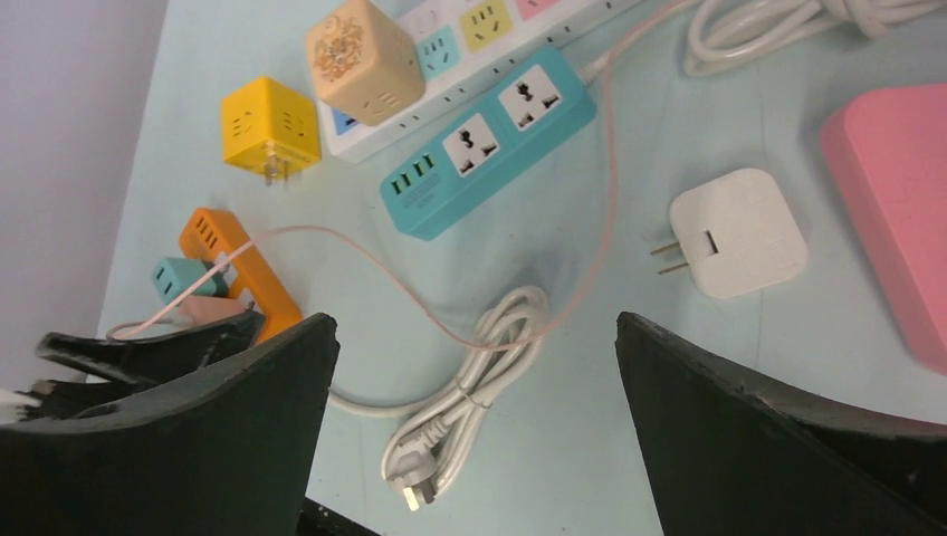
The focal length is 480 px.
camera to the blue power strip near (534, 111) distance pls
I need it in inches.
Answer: 12.1 inches
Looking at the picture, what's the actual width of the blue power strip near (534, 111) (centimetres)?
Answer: 5.5 centimetres
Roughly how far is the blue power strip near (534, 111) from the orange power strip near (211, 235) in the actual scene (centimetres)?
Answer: 31.9 centimetres
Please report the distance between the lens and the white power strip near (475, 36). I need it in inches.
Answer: 13.2 inches
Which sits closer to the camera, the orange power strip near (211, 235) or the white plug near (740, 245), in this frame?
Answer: the white plug
